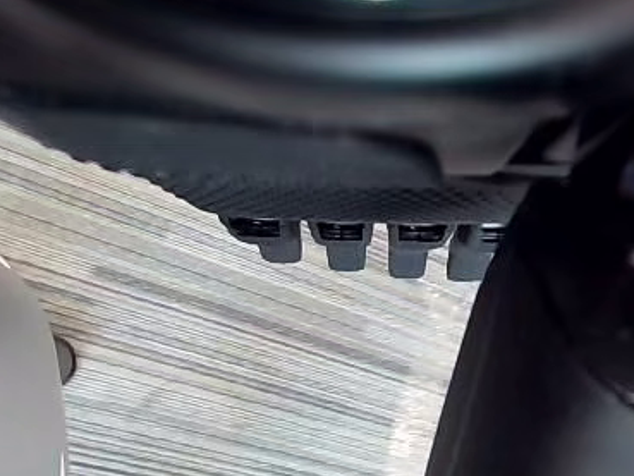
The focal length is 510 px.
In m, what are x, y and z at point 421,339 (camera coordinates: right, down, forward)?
(0.122, 0.118, 0.580)

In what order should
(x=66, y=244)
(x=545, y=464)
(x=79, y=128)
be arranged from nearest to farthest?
(x=545, y=464)
(x=79, y=128)
(x=66, y=244)

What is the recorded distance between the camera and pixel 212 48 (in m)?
0.051

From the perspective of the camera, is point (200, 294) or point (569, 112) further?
point (200, 294)

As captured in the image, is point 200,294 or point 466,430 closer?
point 466,430

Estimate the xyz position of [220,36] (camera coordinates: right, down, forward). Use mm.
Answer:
(-8, -17, 50)

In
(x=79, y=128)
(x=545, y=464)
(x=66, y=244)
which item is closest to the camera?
(x=545, y=464)

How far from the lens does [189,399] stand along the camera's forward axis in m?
0.528

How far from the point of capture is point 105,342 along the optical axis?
0.525 m

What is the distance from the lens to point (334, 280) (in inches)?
22.52

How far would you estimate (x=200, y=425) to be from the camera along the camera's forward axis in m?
0.526

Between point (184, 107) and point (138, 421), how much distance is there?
1.729ft

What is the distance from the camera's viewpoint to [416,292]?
1.926 ft

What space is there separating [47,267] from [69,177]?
0.288ft

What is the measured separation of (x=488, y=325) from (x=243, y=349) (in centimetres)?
51.2

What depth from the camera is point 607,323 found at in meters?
0.041

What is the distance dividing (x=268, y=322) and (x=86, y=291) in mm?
174

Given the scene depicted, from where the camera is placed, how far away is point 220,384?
21.09 inches

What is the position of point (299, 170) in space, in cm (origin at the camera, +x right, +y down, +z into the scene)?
(-0.2, -0.8, 6.7)

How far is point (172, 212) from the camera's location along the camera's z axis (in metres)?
0.555

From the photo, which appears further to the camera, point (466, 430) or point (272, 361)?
point (272, 361)

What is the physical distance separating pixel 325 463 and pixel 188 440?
14.7 centimetres
